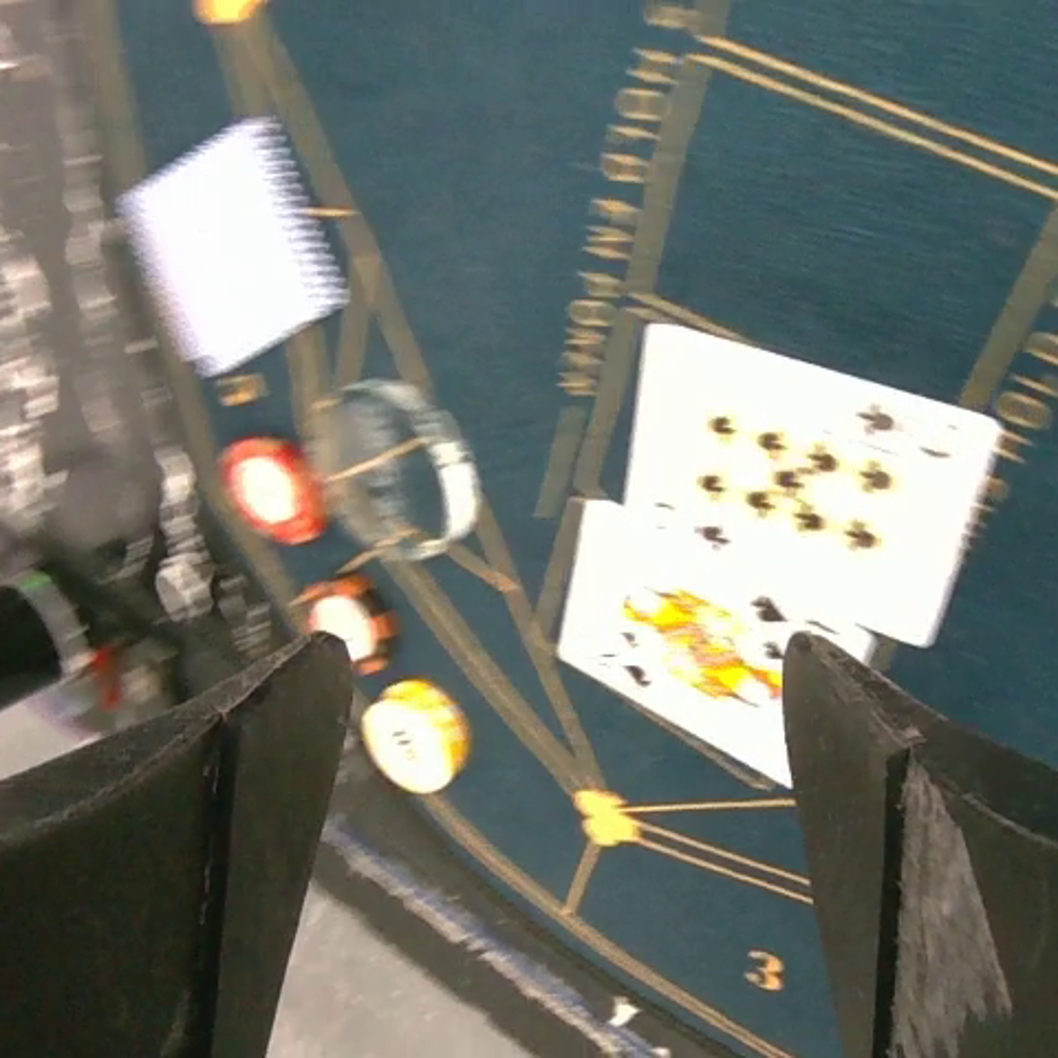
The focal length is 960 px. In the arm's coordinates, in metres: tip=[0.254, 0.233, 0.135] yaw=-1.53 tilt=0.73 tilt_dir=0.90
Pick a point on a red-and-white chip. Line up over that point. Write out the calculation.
Red-and-white chip: pixel (274, 490)
Going straight down, the gripper lands at: (830, 453)
Gap right in the image ~ -0.209 m
Gap up in the image ~ -0.053 m
Image right, in the arm's axes = (cos(yaw), sin(yaw)) = (cos(-1.53), sin(-1.53)) = (0.041, -0.999)
Image up, in the arm's axes = (-sin(yaw), cos(yaw)) = (0.999, 0.041)
Move = gap right * image right + gap up * image up = -0.209 * (0.041, -0.999) + (-0.053) * (0.999, 0.041) = (-0.062, 0.207) m
New position = tip + move = (0.254, 0.233) + (-0.062, 0.207) = (0.192, 0.440) m
Length of the move = sqrt((-0.062)**2 + 0.207**2) = 0.216 m
Lined up before moving (within 0.02 m)? 0.216 >= 0.02, so no
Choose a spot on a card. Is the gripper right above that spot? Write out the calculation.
Card: pixel (675, 633)
Going straight down, the gripper lands at: (830, 453)
Gap right in the image ~ -0.043 m
Gap up in the image ~ -0.065 m
Image right, in the arm's axes = (cos(yaw), sin(yaw)) = (cos(-1.53), sin(-1.53)) = (0.041, -0.999)
Image up, in the arm's axes = (-sin(yaw), cos(yaw)) = (0.999, 0.041)
Move = gap right * image right + gap up * image up = -0.043 * (0.041, -0.999) + (-0.065) * (0.999, 0.041) = (-0.067, 0.040) m
New position = tip + move = (0.254, 0.233) + (-0.067, 0.040) = (0.187, 0.273) m
Length of the move = sqrt((-0.067)**2 + 0.040**2) = 0.078 m
Lined up (within 0.02 m)? 0.078 >= 0.02, so no
